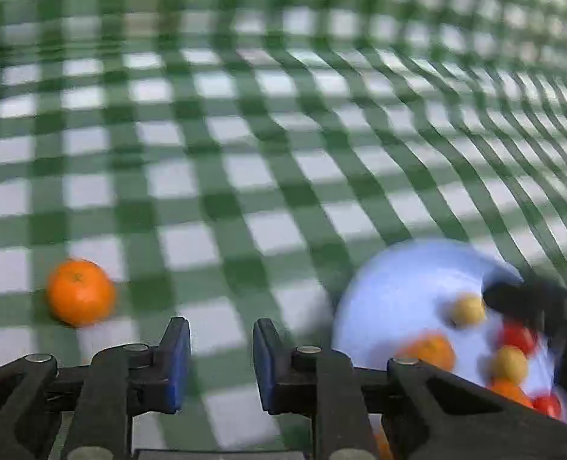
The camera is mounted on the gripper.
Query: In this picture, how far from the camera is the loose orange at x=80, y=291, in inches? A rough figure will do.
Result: 9 in
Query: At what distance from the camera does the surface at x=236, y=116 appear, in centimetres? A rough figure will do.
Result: 38 cm
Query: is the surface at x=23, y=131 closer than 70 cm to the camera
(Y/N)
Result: Y
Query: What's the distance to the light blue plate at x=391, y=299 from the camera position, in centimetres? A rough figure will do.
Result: 29 cm
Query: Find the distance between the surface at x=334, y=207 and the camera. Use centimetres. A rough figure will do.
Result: 34 cm
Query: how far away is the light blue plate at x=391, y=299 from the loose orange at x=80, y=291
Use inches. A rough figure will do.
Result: 8 in
